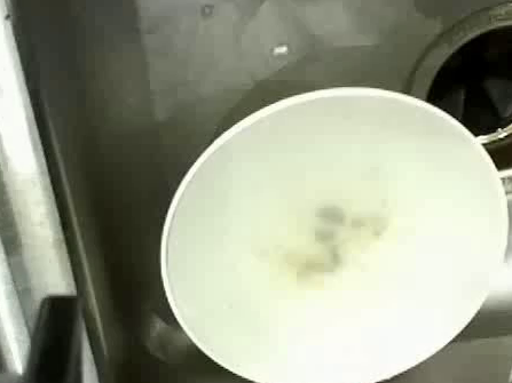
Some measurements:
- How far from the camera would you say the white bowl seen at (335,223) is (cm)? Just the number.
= 47.0
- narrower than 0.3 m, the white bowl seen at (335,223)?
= yep
